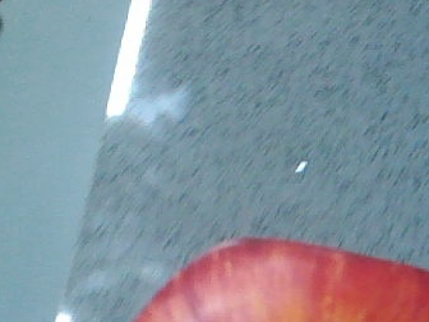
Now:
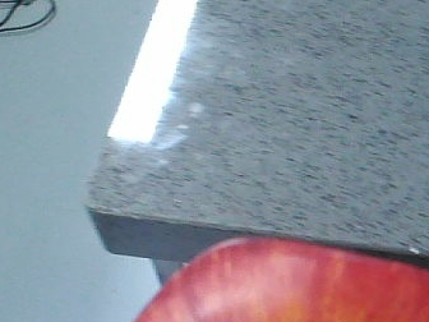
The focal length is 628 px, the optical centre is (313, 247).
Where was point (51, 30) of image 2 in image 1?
[0, 47]
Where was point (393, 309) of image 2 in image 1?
moved
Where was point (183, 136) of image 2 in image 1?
out of view
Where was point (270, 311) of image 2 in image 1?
moved
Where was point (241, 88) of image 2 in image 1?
out of view
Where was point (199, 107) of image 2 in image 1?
out of view
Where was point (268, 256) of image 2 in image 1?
moved
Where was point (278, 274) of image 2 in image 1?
moved
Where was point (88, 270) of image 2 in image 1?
out of view
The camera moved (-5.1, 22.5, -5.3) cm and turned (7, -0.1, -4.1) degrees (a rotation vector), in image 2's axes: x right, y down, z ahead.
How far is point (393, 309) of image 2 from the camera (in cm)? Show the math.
In image 1: it moved, so can't triangulate
Estimated depth ≈ 8.4 cm
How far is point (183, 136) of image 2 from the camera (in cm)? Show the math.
In image 1: out of view, so can't triangulate
Estimated depth ≈ 33.4 cm
